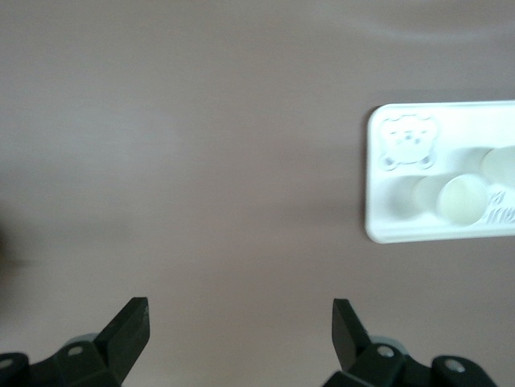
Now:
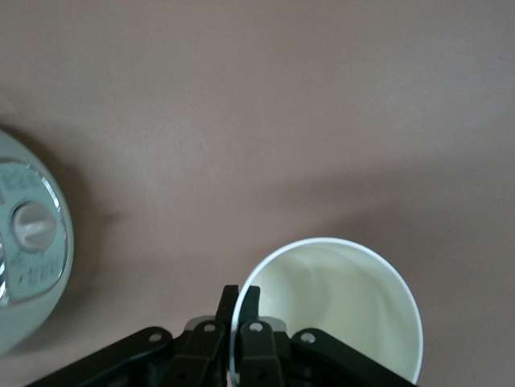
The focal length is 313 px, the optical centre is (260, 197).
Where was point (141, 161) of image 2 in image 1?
[45, 230]
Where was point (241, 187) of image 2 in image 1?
[114, 256]
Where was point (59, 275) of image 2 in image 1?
out of view
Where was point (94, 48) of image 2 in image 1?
[18, 149]
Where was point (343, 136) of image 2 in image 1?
[187, 233]
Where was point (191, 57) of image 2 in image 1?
[87, 167]
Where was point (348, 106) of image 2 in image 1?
[193, 215]
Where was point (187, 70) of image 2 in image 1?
[84, 175]
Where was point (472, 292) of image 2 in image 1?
[262, 341]
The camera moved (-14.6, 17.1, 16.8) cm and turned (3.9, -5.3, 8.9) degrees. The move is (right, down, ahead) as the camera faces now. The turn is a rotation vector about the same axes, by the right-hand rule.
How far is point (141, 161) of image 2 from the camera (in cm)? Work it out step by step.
Match in image 1: (45, 230)
Lens distortion: small
Without the rotation = (45, 230) rotated by (-3.9, 5.3, -8.9) degrees = (92, 279)
Parallax in y = 279 − 161 = 118 px
Pixels from centre = 279 − 197 = 82 px
Depth = (focal length × move down − pixels from centre × move ahead) ÷ parallax = (313 × 17.1 − 82 × 16.8) ÷ 118 = (5352.3 − 1377.6) ÷ 118 = 3974.7 ÷ 118 = 33.7 cm
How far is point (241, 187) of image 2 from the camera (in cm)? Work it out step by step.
Match in image 1: (114, 256)
Lens distortion: small
Without the rotation = (114, 256) rotated by (-3.9, 5.3, -8.9) degrees = (158, 295)
Parallax in y = 295 − 187 = 108 px
Pixels from centre = 295 − 197 = 98 px
Depth = (focal length × move down − pixels from centre × move ahead) ÷ parallax = (313 × 17.1 − 98 × 16.8) ÷ 108 = (5352.3 − 1646.4) ÷ 108 = 3705.9 ÷ 108 = 34.3 cm
